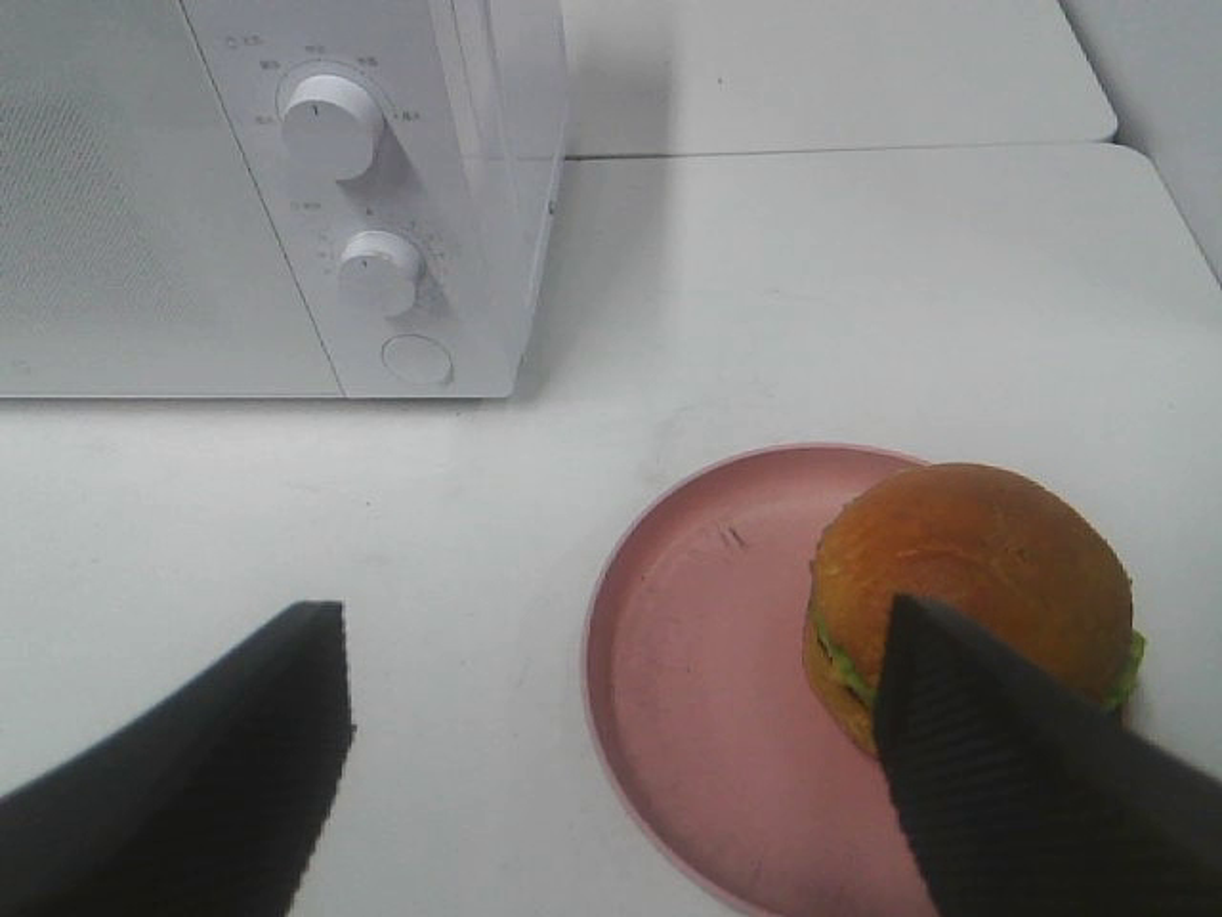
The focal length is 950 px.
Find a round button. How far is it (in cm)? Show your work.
Location: (333, 123)
Edges: (316, 170), (346, 79)
Size in the image = √((346 - 316)² + (170 - 79)²) = 96 px
Physical size ≈ 3.7 cm
Distance = focal length · physical size / size in the image = 950 · 3.7 / 96 = 36.6 cm
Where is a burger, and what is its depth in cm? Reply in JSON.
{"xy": [965, 535], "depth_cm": 32.6}
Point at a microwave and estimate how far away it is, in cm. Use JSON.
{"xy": [270, 199], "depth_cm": 42.1}
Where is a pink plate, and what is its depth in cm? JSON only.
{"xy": [732, 765], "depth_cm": 38.9}
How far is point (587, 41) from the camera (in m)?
0.786
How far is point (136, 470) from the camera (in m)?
0.516
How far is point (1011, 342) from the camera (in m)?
0.536
